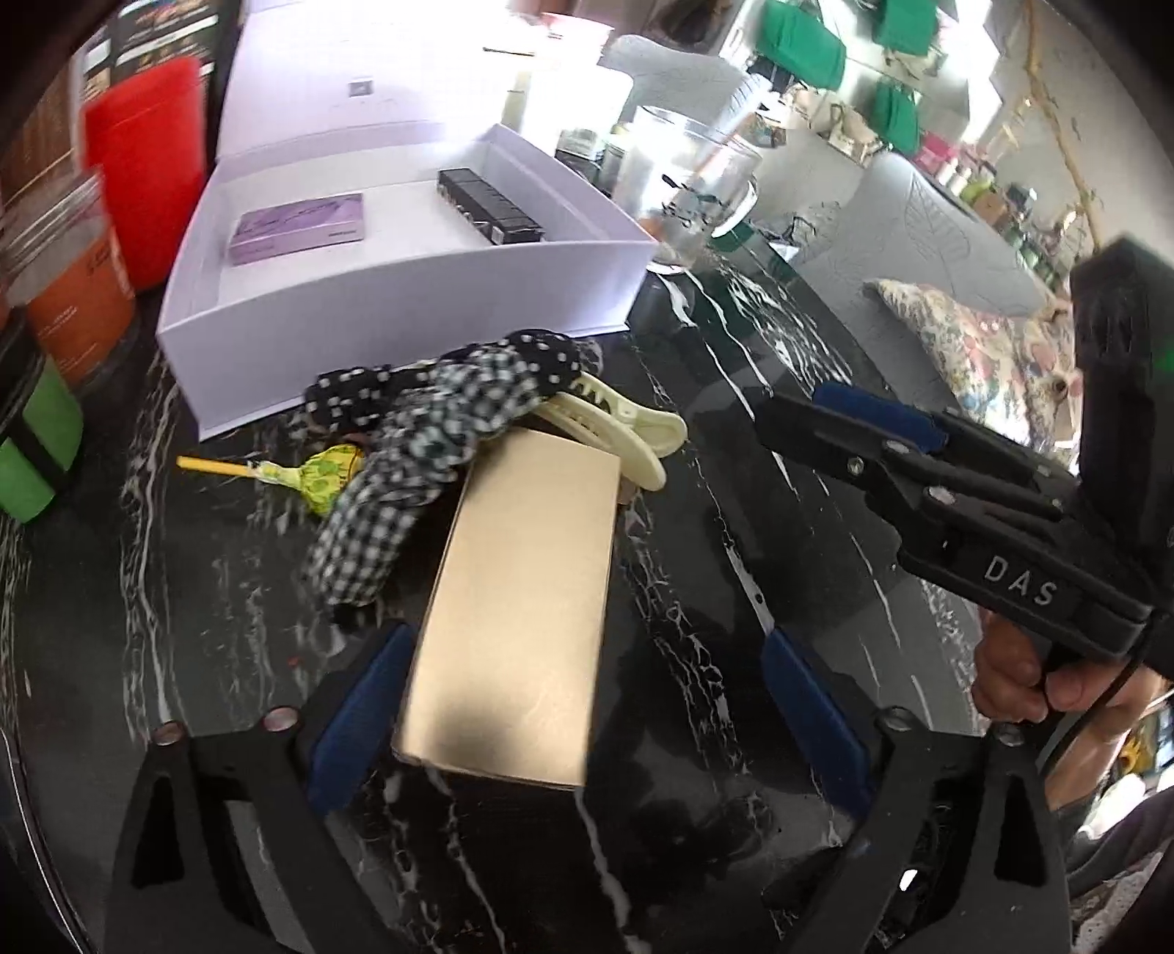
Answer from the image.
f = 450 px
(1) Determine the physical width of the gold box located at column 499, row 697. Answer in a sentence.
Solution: A grasp on the gold box located at column 499, row 697 requires a jaw opening of about 4.4 cm.
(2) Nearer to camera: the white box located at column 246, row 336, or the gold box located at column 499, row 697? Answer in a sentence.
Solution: Of the white box located at column 246, row 336 and the gold box located at column 499, row 697, the camera is closer to the gold box.
